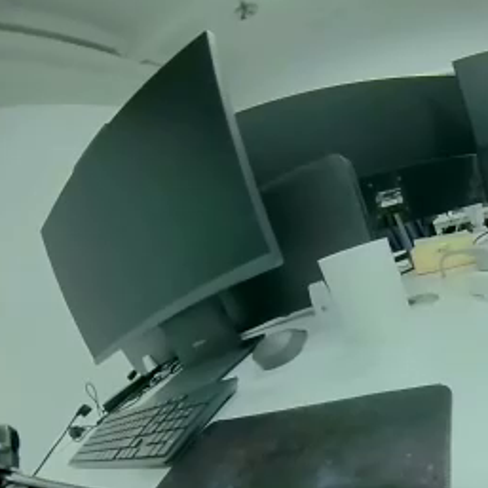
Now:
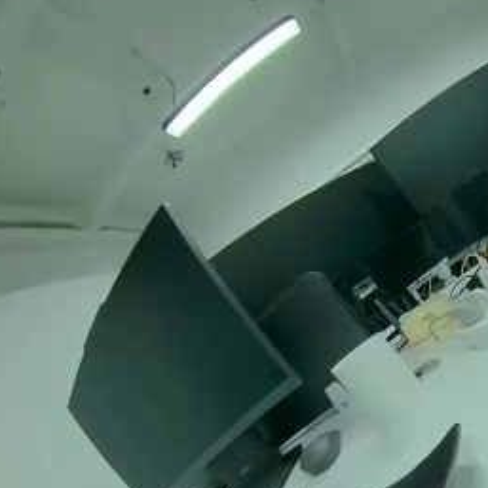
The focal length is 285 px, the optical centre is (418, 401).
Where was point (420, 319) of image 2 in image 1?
[434, 250]
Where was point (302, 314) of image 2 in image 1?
[312, 196]
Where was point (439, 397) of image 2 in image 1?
[427, 334]
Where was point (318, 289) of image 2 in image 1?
[339, 175]
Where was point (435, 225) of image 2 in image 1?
out of view
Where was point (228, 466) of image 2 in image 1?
[184, 334]
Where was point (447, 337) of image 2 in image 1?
[455, 276]
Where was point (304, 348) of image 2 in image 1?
[299, 230]
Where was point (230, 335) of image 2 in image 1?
[223, 187]
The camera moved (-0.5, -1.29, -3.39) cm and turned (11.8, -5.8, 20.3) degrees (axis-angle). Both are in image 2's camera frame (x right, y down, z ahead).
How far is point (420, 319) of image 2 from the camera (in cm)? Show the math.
In image 1: (434, 250)
Lens distortion: too large to triangulate
Estimated depth ≈ 60.1 cm
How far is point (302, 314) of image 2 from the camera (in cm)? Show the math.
In image 1: (312, 196)
Lens distortion: too large to triangulate
Estimated depth ≈ 51.5 cm
